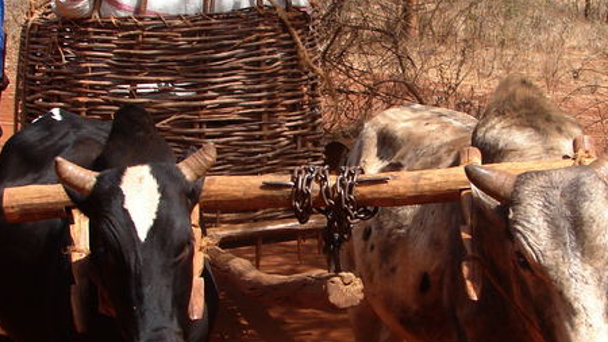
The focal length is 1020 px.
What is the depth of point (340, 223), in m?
3.412
